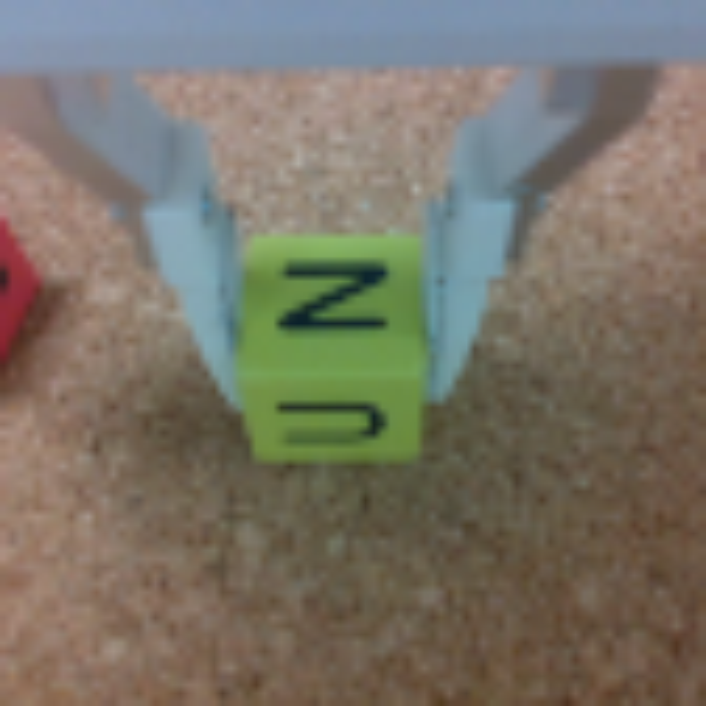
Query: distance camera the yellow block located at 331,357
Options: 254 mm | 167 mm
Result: 167 mm
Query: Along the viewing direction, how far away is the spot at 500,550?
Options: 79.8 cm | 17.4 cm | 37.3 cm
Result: 17.4 cm
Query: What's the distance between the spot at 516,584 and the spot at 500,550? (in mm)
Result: 7 mm
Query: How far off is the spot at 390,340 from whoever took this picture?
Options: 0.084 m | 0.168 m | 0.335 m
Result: 0.168 m
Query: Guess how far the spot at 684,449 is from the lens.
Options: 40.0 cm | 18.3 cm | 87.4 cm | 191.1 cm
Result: 18.3 cm
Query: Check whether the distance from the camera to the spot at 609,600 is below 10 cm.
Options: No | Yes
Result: No
